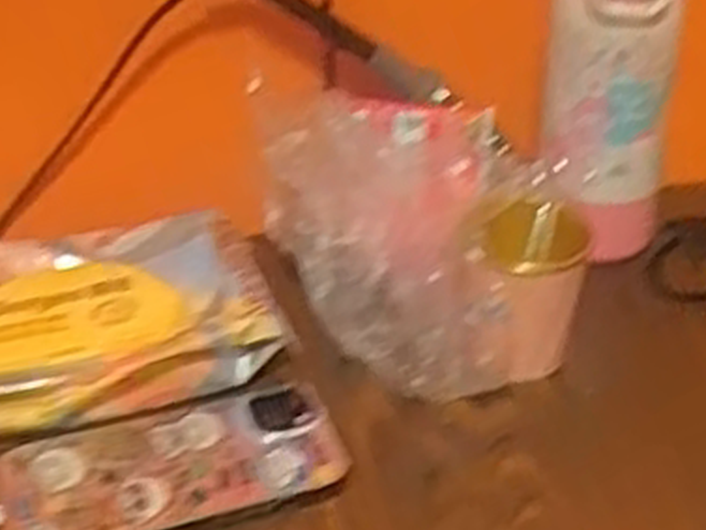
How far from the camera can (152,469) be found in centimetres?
53.1

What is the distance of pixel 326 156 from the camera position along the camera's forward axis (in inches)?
23.17

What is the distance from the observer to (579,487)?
522 millimetres

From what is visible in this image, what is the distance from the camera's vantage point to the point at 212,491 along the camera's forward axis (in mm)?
521

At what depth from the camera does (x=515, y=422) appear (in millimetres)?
559

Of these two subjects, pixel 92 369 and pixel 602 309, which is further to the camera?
pixel 602 309

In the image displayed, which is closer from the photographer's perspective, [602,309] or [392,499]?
[392,499]

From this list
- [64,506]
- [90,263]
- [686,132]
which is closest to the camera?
[64,506]

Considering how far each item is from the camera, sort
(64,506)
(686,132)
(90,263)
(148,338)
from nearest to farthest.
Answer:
(64,506), (148,338), (90,263), (686,132)

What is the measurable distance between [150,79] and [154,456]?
0.697ft

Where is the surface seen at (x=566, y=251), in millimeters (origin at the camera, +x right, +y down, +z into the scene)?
(106, -6, 564)

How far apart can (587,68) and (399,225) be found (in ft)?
0.419

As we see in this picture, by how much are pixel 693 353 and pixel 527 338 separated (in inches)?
3.93

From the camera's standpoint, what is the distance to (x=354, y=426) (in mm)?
561

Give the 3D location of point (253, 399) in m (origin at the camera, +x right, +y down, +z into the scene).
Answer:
(-0.049, 0.067, 0.574)

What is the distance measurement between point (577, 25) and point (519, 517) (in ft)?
0.812

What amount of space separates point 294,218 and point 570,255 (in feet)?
0.488

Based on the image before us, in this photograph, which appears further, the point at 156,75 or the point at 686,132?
the point at 686,132

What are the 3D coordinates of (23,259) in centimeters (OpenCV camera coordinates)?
(-17.9, -0.3, 63.6)

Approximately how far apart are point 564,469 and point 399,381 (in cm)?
9.5

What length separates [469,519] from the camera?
0.507 m

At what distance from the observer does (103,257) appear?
25.20 inches

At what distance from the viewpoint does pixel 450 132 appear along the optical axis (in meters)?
0.629
